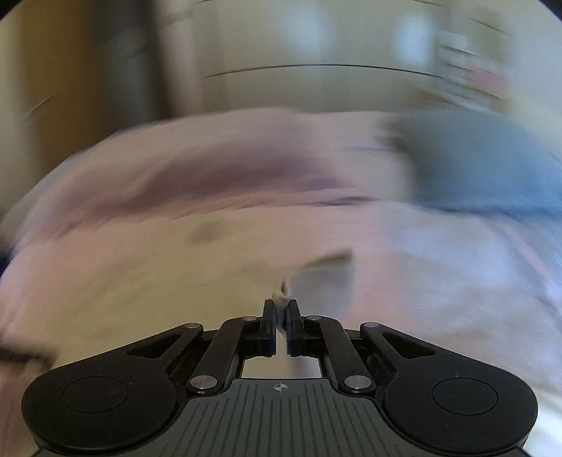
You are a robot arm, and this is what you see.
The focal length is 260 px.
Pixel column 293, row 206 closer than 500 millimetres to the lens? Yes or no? yes
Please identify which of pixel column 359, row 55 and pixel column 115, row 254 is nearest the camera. pixel column 115, row 254
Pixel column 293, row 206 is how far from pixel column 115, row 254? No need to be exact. 279 millimetres
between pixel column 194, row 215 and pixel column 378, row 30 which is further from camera pixel column 378, row 30
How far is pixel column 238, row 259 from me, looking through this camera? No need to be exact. 307 millimetres
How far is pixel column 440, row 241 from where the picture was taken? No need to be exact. 297 millimetres
